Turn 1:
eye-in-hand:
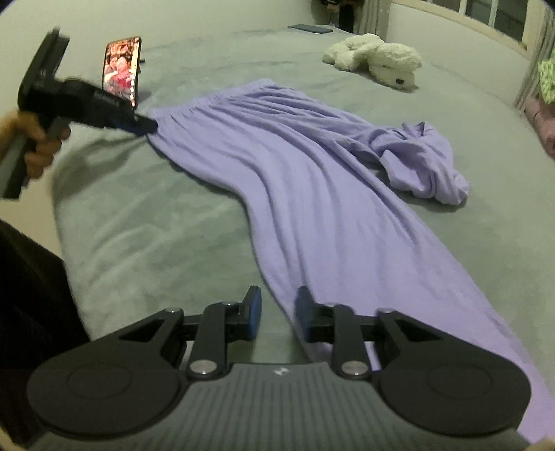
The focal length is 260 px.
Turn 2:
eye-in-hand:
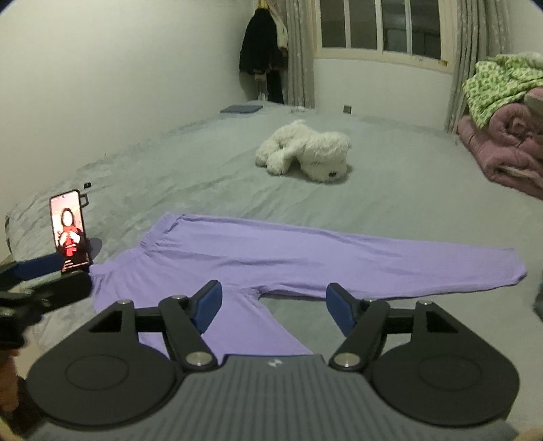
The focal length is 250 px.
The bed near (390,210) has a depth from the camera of 0.491 metres.
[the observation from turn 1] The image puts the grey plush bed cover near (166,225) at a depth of 0.194 metres.
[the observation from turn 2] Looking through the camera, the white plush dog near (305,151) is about 0.591 metres away.
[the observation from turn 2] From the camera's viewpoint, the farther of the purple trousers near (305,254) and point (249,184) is point (249,184).
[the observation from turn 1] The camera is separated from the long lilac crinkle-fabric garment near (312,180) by 0.238 metres.
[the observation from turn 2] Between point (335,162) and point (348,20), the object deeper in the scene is point (348,20).
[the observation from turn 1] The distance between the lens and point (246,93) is 0.361 metres.
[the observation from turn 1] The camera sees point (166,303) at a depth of 0.152 metres.
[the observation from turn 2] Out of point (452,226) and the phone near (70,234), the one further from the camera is point (452,226).
